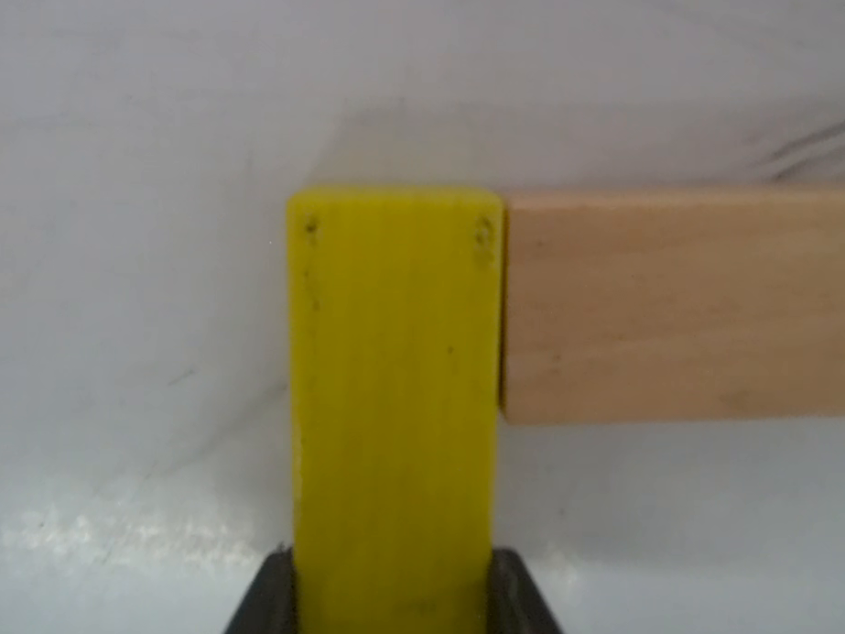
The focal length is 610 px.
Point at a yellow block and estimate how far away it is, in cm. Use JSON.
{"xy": [392, 256], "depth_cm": 7.7}
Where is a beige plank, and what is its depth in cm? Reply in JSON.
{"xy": [746, 301], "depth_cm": 8.2}
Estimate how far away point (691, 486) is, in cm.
10.1
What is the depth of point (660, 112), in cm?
9.1
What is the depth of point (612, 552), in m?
0.10
